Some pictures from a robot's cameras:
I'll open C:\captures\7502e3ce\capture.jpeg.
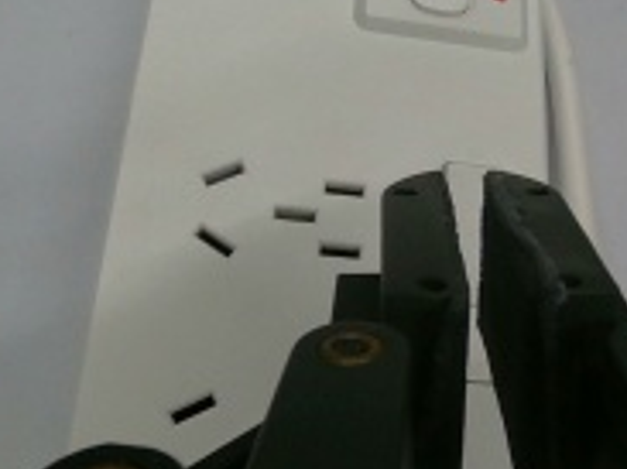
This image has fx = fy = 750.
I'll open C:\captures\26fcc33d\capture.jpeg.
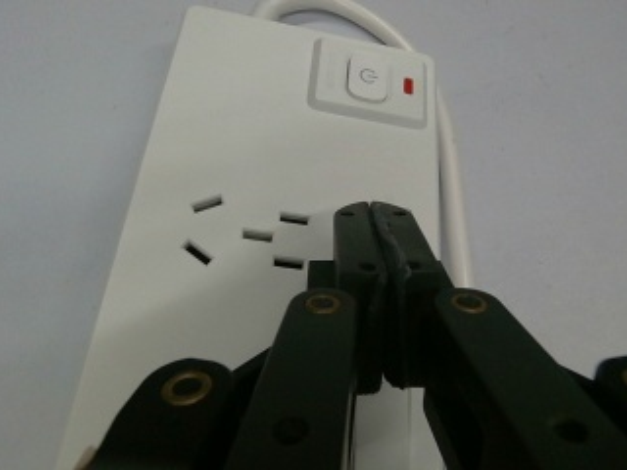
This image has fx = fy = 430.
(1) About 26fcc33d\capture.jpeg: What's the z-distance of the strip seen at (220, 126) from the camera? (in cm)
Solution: That's 12.4 centimetres.
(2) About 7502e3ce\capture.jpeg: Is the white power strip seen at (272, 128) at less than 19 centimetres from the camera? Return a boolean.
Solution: True
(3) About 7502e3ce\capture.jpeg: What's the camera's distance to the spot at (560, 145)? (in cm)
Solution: Looks like 17.5 centimetres.
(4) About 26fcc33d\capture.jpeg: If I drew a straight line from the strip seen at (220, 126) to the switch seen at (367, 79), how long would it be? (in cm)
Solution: Looks like 4.8 centimetres.
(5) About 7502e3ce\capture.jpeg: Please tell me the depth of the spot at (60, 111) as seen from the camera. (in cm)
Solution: That's 17.4 centimetres.
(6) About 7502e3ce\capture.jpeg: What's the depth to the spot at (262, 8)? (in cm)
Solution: It's roughly 15.8 centimetres from the lens.
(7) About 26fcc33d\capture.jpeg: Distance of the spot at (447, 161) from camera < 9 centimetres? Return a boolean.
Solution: False
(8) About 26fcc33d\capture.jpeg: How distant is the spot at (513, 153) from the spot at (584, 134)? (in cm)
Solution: 3.9 centimetres
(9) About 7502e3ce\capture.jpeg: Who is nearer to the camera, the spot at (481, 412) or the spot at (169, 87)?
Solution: The spot at (481, 412).
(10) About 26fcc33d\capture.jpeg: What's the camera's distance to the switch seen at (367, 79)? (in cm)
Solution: It's about 13.4 centimetres away.
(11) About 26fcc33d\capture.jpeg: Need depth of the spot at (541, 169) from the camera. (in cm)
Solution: I'd say 16.5 centimetres.
